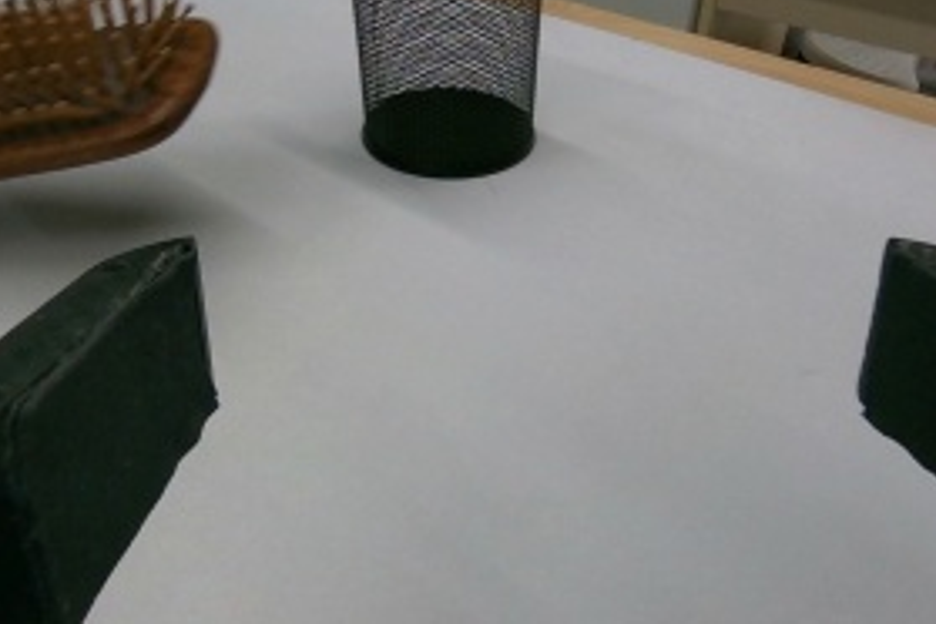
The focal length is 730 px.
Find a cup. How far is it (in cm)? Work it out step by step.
Pixel: (451, 38)
Edge pixels: (357, 40), (538, 40)
Apparent size = 538 - 357 = 181 px
Physical size ≈ 7.5 cm
Depth = focal length · physical size / apparent size = 730 · 7.5 / 181 = 30.2 cm
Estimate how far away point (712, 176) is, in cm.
32.6
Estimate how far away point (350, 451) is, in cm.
19.6
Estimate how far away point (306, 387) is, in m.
0.21
